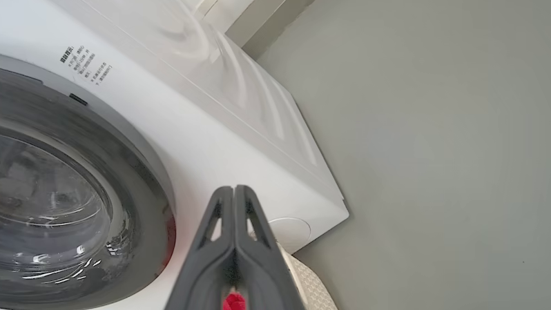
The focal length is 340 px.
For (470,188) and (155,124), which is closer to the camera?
(155,124)

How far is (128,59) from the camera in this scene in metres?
0.360

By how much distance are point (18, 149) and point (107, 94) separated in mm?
169

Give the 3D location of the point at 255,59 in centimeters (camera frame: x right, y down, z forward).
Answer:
(-8.0, -34.7, 125.6)

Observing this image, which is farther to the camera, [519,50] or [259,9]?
[259,9]

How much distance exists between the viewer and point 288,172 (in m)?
0.517

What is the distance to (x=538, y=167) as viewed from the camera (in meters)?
0.487

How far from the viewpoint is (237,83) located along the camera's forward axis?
596 mm

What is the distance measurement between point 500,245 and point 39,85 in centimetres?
57.6

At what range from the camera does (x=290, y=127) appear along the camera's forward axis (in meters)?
0.688

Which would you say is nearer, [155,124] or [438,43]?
[155,124]

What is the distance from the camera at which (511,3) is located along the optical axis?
64.8 centimetres

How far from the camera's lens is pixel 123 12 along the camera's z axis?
0.409m

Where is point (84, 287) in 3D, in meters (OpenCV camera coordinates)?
(-0.328, 0.229, 0.531)

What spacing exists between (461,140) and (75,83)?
56.2cm

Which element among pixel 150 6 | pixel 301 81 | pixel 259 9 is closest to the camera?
pixel 150 6

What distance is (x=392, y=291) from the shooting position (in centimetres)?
52.2

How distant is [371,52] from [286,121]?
11.52 inches

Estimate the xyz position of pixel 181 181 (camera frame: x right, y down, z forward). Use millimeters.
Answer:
(-136, 39, 476)

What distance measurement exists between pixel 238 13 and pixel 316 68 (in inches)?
22.82

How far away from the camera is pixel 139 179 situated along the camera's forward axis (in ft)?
1.314

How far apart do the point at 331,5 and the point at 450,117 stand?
63.0 centimetres

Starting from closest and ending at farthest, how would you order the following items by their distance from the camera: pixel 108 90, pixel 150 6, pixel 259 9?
pixel 108 90 → pixel 150 6 → pixel 259 9
